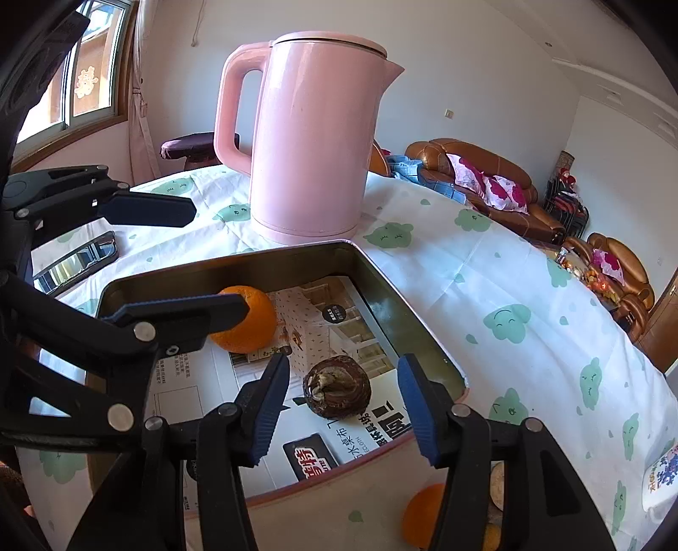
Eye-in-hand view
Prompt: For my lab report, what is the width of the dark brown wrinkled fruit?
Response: ~1.5 inches

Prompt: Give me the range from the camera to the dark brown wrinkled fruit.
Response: ~5.3 inches

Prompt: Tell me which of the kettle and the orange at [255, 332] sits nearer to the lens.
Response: the orange

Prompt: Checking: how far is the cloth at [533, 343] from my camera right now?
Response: ~8.5 inches

